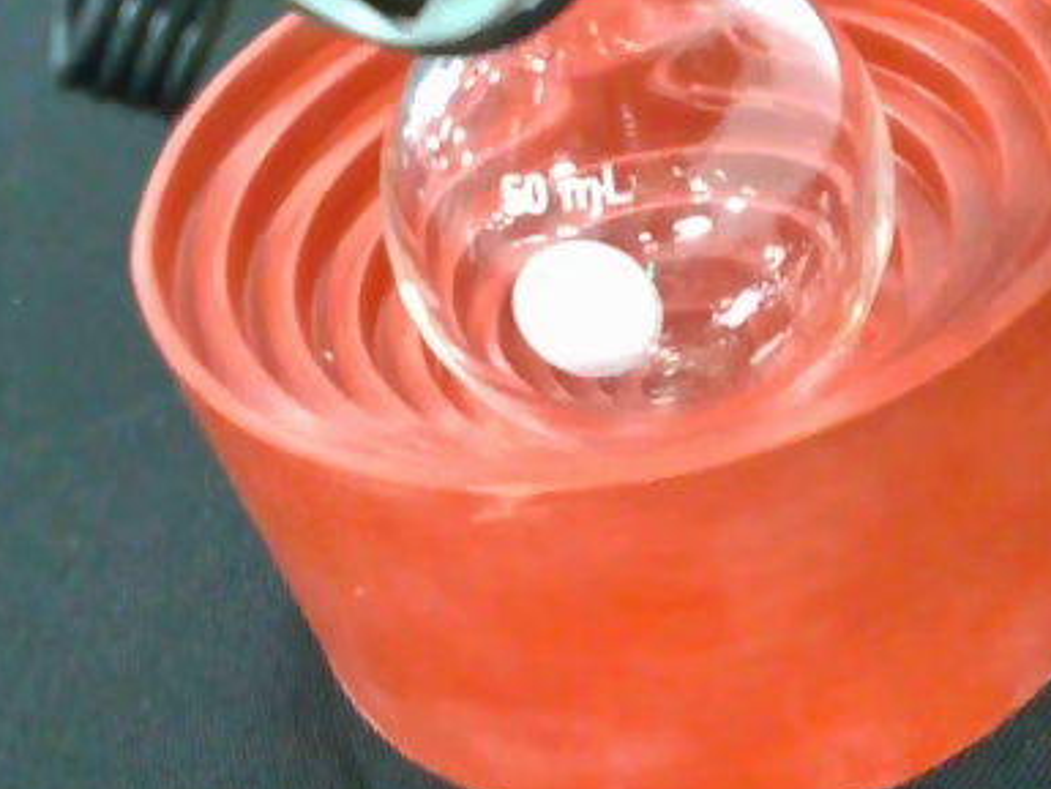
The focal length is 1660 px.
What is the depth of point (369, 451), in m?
0.134
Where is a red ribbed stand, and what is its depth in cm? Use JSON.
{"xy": [754, 618], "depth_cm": 13.6}
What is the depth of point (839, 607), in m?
0.138
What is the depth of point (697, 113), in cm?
14.7
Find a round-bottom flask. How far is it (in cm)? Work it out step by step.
Position in the image: (645, 203)
Endpoints: (425, 335), (852, 46)
Apparent size = √((852 − 425)² + (335 − 46)²) = 516 px
Physical size ≈ 4.8 cm
Depth = focal length × physical size ÷ apparent size = 1660 × 4.8 ÷ 516 = 15.4 cm
